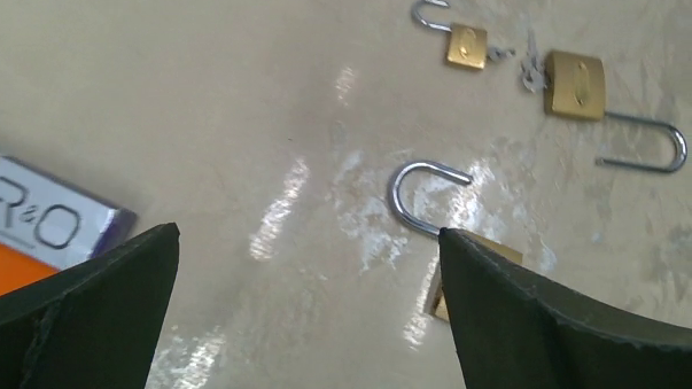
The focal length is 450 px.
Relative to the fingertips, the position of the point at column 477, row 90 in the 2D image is higher.
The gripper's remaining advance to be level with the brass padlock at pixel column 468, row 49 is 9.2 inches.
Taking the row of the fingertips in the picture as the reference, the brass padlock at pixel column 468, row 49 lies above it.
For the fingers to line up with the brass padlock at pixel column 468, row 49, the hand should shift 4.8 inches right.
